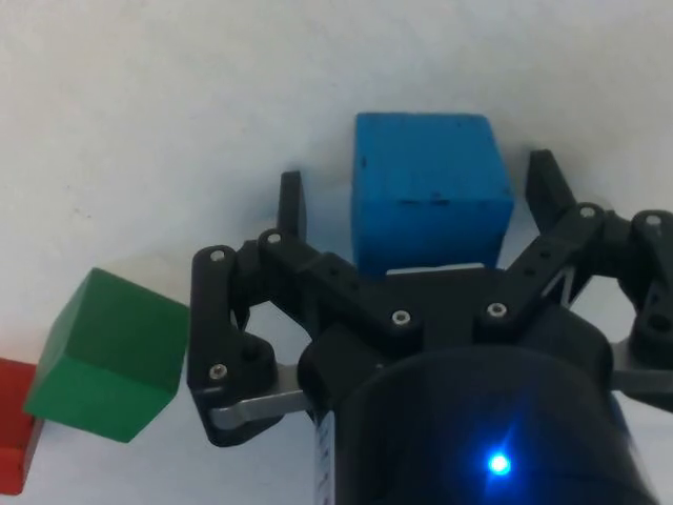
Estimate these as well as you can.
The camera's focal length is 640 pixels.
distance from camera to the surface at (266,490)? Use mm. Leave out the unit.
440

Which would the camera see as farther away: the surface at (167,319) or the surface at (338,148)?
surface at (167,319)

how about the surface at (595,40), is it farther than 410 millimeters from the camera
(Y/N)
N

Which is at less depth: the surface at (13,238) or the surface at (391,184)?
surface at (391,184)

What's the depth to the surface at (5,463)? Use mm. Leave out the unit.
306

